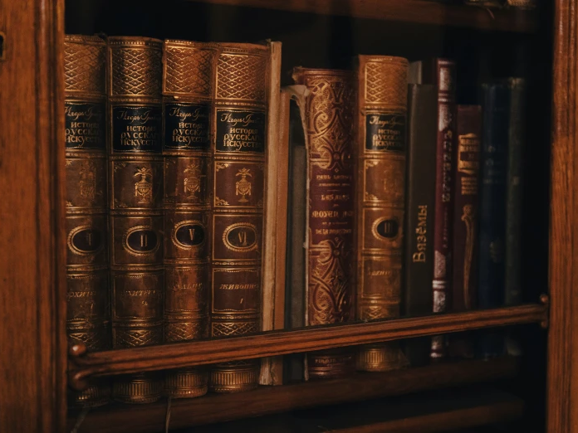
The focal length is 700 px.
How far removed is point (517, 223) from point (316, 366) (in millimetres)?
346

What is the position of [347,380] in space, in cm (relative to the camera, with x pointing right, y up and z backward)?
(7, -20, -85)

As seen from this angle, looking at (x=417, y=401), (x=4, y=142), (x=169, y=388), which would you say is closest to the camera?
(x=4, y=142)

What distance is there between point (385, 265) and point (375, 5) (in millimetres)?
317

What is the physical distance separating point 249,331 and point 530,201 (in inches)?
16.9

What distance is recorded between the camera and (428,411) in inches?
35.1

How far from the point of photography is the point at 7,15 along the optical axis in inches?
24.1

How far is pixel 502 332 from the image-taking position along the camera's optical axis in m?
0.94

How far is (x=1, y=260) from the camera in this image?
0.61 metres

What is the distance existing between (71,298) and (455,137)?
0.53m

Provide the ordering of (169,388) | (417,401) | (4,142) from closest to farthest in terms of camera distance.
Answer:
(4,142) → (169,388) → (417,401)

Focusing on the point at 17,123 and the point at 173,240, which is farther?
the point at 173,240

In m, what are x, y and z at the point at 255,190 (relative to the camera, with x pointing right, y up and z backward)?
(-0.04, 0.03, -0.78)

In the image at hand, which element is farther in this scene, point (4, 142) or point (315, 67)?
point (315, 67)

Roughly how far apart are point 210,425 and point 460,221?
42 cm

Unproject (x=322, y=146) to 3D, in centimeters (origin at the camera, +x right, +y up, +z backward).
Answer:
(4, 8, -84)

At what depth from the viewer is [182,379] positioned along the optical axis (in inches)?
29.6

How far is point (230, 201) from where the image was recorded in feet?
2.52

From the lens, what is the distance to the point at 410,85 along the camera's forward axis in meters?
0.88

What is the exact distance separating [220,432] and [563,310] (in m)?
0.47

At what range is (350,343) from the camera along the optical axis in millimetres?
807

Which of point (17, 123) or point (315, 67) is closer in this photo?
point (17, 123)

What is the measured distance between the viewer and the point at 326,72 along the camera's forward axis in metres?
0.84
